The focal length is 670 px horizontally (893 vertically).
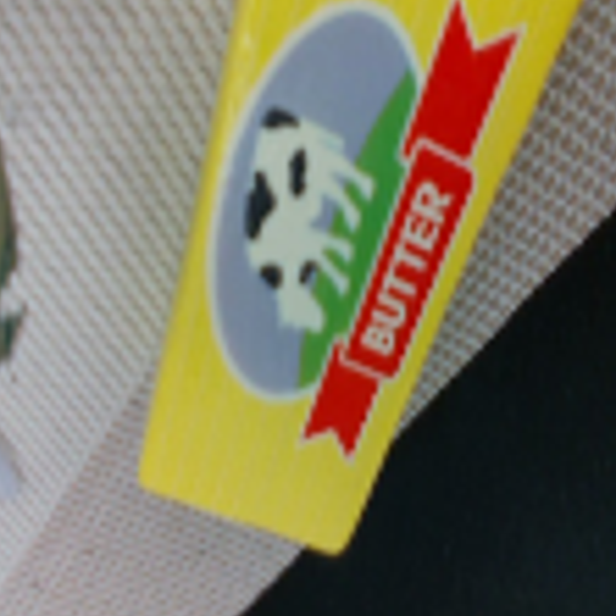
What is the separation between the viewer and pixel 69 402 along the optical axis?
0.133 metres

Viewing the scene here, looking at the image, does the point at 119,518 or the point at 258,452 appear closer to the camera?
the point at 258,452

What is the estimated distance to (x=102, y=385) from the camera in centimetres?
13.1

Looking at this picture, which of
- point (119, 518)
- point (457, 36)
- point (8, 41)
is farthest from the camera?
point (119, 518)

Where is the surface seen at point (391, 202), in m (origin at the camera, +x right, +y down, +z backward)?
(0.011, -0.010, -0.085)

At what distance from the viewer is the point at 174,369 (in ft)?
0.321

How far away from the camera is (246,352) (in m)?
0.096

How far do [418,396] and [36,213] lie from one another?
0.072 metres

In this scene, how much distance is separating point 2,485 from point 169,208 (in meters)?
0.061

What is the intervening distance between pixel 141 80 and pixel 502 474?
9.0cm

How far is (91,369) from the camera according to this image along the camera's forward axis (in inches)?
5.10

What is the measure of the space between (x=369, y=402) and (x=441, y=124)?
0.114 feet

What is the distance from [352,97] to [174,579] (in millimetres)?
105

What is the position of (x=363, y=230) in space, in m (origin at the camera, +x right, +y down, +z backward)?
(0.007, -0.008, -0.087)

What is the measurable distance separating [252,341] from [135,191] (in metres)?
0.034

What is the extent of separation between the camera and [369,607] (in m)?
0.156

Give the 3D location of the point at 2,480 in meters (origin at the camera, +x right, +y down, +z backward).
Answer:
(-0.062, 0.026, -0.141)

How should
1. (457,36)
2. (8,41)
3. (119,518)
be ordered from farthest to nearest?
(119,518) → (8,41) → (457,36)

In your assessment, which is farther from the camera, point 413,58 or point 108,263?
point 108,263

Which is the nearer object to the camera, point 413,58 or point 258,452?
point 413,58

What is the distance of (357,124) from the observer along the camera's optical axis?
0.263 feet

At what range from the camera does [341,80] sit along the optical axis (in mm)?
78

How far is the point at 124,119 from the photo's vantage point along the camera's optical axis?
0.358 ft
